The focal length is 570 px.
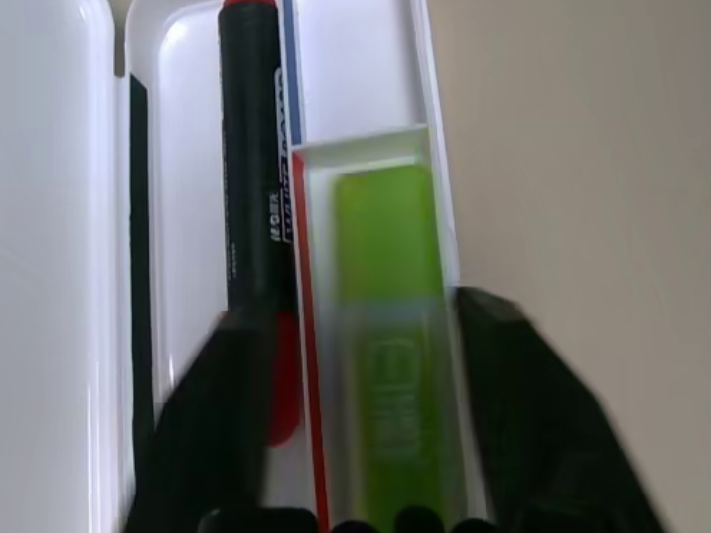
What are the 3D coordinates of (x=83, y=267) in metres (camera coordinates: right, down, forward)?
(-0.073, 0.000, 0.149)

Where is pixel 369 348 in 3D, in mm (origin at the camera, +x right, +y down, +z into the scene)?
(3, 20, 138)

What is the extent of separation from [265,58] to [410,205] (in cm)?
5.8

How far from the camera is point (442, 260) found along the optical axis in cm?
14.2

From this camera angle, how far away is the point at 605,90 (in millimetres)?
157

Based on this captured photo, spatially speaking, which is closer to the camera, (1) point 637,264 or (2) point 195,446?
(2) point 195,446

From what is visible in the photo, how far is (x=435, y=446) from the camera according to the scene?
0.433ft

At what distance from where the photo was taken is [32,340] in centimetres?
13.4

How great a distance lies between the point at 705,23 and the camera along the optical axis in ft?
0.513

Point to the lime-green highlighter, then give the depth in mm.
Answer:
(390,330), 138 mm

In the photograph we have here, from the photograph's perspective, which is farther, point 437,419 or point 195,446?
point 437,419

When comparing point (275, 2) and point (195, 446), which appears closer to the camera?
point (195, 446)

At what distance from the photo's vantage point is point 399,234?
0.473 ft

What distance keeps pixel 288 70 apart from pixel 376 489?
0.114 metres

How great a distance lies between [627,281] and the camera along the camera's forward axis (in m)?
0.146

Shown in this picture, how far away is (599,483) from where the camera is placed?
0.075 metres

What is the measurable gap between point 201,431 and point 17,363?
0.254ft
